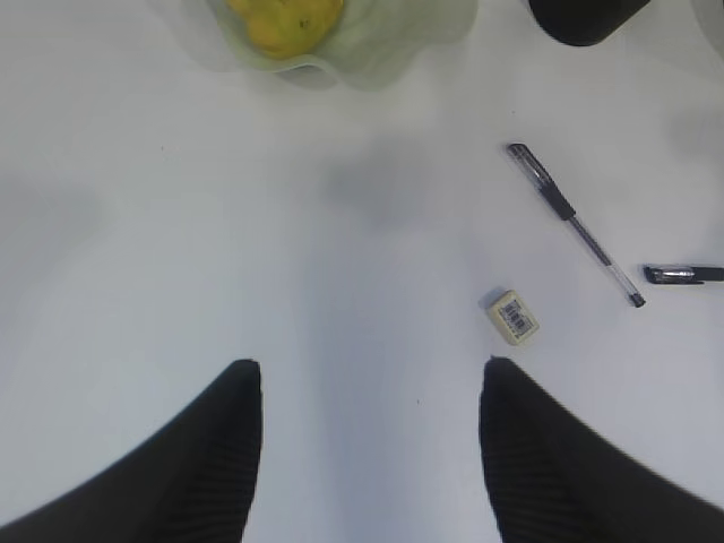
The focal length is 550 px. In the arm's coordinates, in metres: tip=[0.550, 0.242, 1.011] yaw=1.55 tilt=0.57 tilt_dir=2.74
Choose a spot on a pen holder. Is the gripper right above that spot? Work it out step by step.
Pen holder: pixel (579, 23)
Where the gripper would land: (279, 361)
Error right in the picture ~ 0.209 m
Error up in the picture ~ 0.243 m
Picture right, in the arm's axes = (cos(yaw), sin(yaw)) = (cos(1.55), sin(1.55)) = (0.021, 1.000)
Picture up, in the arm's axes = (-sin(yaw), cos(yaw)) = (-1.000, 0.021)
Move = error right * picture right + error up * picture up = 0.209 * (0.021, 1.000) + 0.243 * (-1.000, 0.021) = (-0.239, 0.214) m
Goal = tip + move = (0.550, 0.242) + (-0.239, 0.214) = (0.311, 0.456) m
Distance to move = sqrt((-0.239)**2 + 0.214**2) = 0.321 m
Lined up (within 0.02 m)? 0.321 >= 0.02, so no
